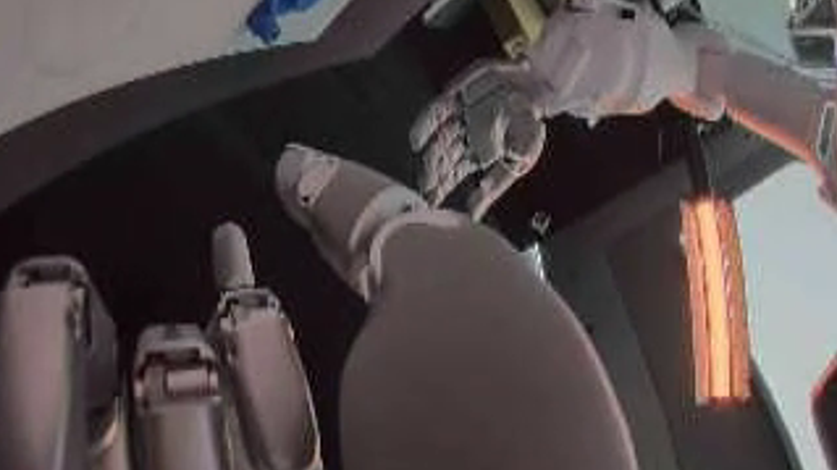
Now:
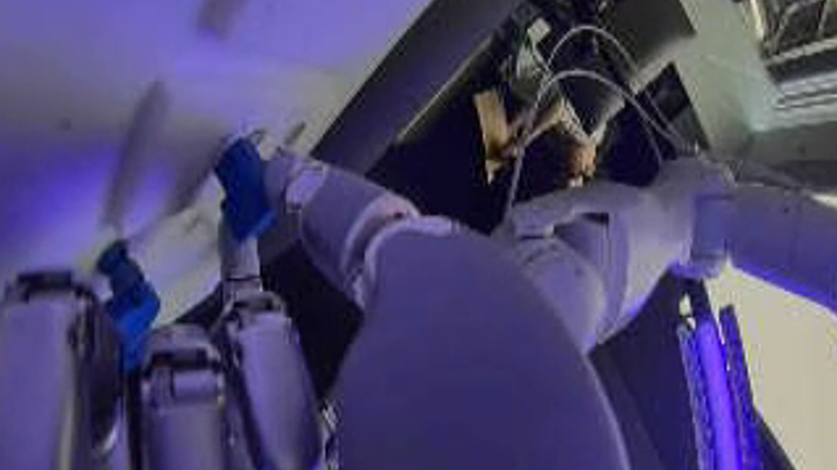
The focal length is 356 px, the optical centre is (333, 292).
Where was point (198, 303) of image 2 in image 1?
[311, 35]
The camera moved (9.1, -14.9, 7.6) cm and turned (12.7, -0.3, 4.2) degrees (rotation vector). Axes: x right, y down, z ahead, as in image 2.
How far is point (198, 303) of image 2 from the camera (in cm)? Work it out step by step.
Same point in image 1: (311, 35)
Lens distortion: too large to triangulate
Estimated depth ≈ 32.0 cm
